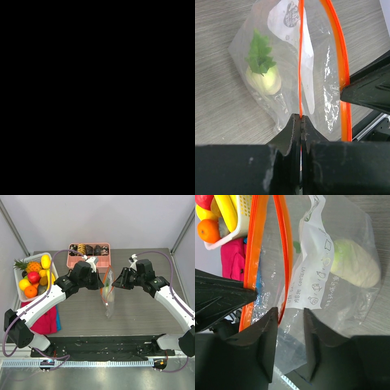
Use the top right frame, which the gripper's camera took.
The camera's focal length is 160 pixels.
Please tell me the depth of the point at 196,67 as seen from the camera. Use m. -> 0.310 m
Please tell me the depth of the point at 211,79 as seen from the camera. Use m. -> 0.320 m
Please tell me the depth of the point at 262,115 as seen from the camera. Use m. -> 0.363 m
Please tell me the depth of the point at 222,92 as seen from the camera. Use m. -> 0.328 m
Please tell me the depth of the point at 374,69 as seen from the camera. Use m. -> 0.160 m
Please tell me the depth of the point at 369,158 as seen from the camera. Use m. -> 0.032 m
